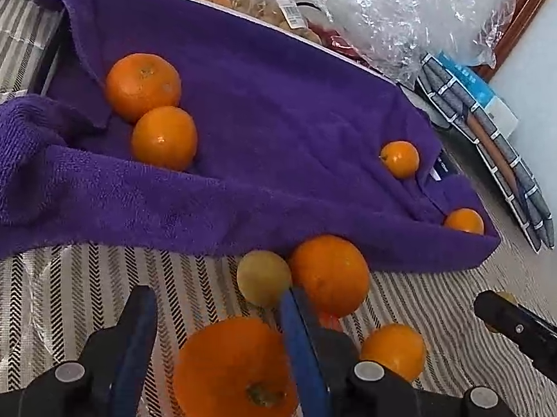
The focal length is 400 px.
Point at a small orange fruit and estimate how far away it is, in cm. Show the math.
Pixel: (164, 140)
Edge pixels: (134, 129), (197, 143)
Span in pixels = sqrt((197 - 134)**2 + (143 - 129)**2) = 65 px
True span ~ 3.0 cm
Distance from the camera = focal length * true span / span in pixels = 400 * 3.0 / 65 = 18.5 cm
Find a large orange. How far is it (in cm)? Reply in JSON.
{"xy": [232, 374], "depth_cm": 10.8}
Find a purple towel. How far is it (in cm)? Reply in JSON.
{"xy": [292, 123], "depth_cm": 27.8}
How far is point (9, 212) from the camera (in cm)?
12.7
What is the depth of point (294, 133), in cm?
27.0
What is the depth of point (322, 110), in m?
0.311
